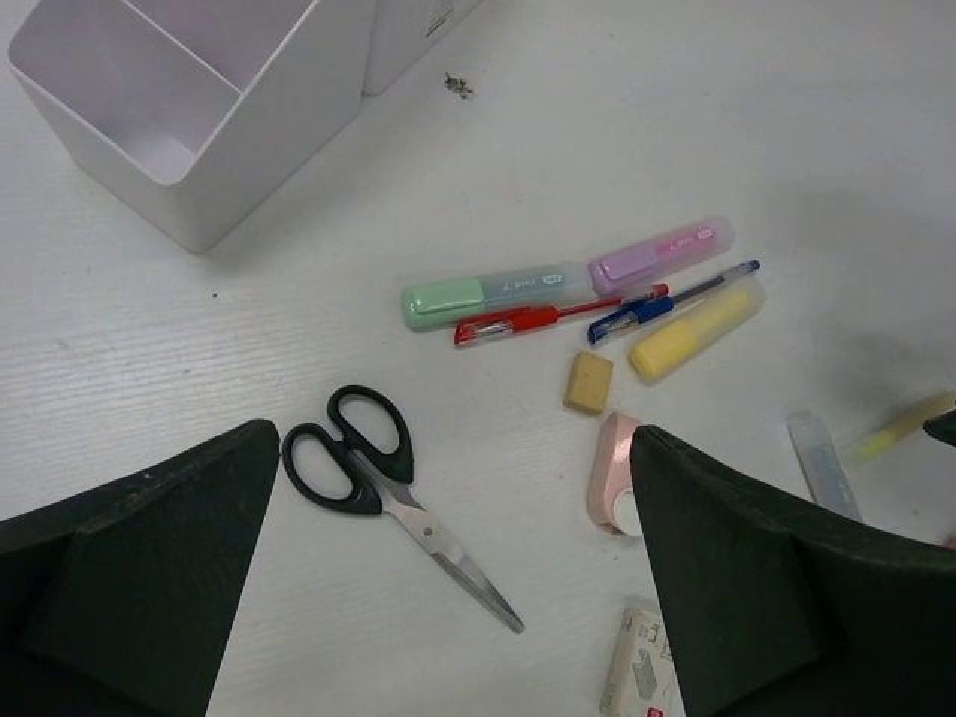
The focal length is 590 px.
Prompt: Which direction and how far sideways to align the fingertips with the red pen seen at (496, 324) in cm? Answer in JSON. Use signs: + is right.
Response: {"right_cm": 1.9}

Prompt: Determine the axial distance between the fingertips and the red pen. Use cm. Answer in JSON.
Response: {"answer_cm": 15.2}

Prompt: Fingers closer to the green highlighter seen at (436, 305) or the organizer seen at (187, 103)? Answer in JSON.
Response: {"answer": "green highlighter"}

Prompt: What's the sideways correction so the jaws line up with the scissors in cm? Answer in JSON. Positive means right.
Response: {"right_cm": -4.2}

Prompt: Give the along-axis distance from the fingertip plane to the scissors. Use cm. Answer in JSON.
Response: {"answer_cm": 6.5}

